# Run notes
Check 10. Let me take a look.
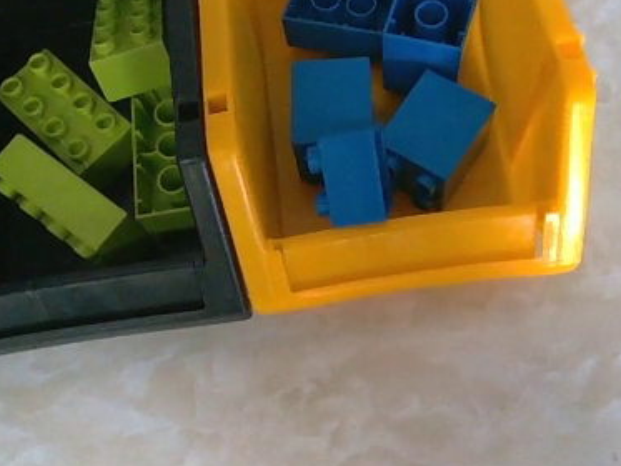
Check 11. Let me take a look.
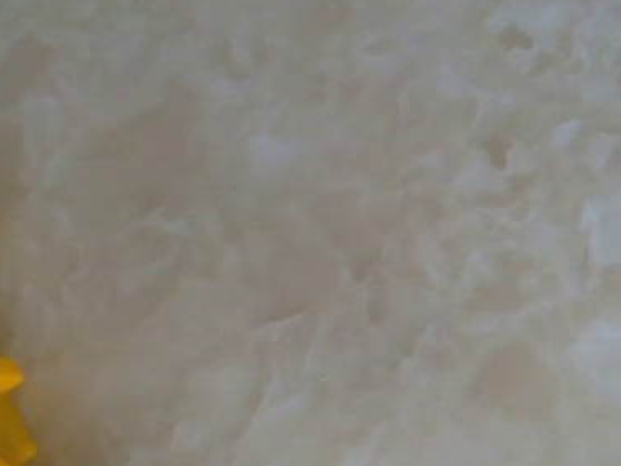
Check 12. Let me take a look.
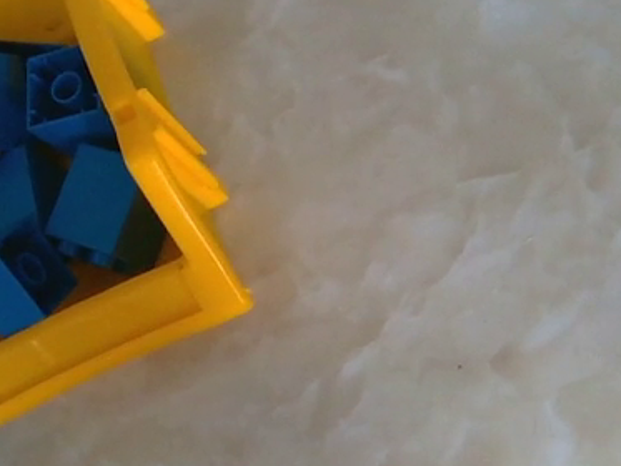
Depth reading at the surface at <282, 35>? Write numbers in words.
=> two hundred ninety millimetres
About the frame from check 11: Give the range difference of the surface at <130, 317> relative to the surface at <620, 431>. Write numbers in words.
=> forty-two millimetres
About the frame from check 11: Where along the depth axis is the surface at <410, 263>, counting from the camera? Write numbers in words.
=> two hundred forty-nine millimetres
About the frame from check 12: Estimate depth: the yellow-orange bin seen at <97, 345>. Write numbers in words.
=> two hundred thirty-two millimetres
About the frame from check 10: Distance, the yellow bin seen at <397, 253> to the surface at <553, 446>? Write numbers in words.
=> ninety-four millimetres
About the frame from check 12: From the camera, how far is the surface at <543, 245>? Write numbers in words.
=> two hundred thirty-four millimetres
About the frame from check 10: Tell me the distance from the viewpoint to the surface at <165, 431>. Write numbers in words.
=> two hundred fifty-eight millimetres
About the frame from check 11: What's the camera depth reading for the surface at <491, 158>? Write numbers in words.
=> two hundred fifty-four millimetres
